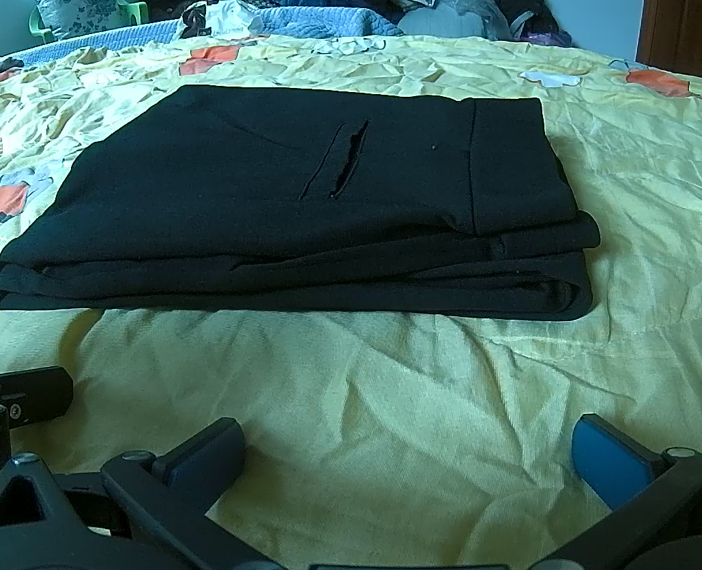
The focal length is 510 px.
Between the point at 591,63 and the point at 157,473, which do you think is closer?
the point at 157,473

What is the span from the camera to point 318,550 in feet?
0.365

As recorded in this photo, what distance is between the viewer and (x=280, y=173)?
22.5 centimetres

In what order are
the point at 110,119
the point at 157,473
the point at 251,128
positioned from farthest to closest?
the point at 110,119 > the point at 251,128 > the point at 157,473

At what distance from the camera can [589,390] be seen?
14.1 cm

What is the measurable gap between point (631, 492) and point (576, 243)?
0.113m

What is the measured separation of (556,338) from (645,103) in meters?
0.334

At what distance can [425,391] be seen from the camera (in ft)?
0.489

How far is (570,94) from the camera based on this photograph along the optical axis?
394 millimetres

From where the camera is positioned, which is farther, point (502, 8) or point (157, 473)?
point (502, 8)

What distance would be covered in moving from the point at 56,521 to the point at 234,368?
10.2 centimetres

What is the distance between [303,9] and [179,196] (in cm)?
95.8

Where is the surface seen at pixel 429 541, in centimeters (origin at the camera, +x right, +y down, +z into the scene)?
(1.8, 6.1, 11.0)

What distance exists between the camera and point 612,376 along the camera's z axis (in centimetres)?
14.5

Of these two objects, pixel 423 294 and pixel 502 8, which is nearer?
pixel 423 294

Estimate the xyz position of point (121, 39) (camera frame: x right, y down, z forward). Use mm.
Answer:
(-572, -593, 1045)

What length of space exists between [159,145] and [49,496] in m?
0.233

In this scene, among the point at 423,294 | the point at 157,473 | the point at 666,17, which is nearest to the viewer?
the point at 157,473

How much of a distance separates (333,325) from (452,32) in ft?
5.998

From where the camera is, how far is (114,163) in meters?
0.255

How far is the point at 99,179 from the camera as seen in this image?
0.810 feet

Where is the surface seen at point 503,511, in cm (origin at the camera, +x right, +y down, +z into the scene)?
(3.7, 5.7, 11.4)

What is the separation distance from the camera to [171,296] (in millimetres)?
187
